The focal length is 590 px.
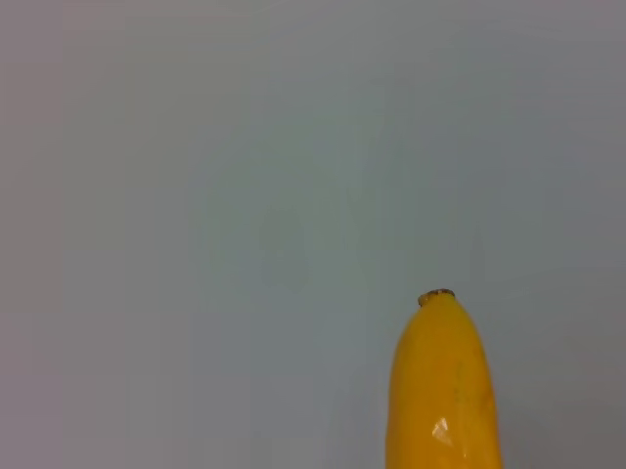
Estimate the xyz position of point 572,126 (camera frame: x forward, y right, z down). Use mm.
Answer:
(271, 120, -50)

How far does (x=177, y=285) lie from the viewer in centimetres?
26.3

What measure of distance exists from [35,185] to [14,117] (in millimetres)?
27

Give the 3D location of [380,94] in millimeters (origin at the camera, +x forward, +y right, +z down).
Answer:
(247, 30, -59)

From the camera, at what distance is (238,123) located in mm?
239

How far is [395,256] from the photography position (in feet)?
0.924

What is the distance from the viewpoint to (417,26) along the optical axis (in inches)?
9.40

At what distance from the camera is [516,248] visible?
11.04 inches

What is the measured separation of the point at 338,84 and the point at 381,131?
0.029 m

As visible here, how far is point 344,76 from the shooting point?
240 millimetres

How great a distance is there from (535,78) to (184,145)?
5.99 inches

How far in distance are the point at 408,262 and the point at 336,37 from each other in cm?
10.8

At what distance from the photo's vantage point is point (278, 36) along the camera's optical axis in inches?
9.12

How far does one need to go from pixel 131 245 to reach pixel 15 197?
48 mm

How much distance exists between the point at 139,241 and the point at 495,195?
16.1 cm

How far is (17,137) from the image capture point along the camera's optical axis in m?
0.229

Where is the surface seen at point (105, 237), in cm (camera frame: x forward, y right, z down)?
(24.5, -8.2, 0.0)

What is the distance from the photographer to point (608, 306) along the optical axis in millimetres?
290
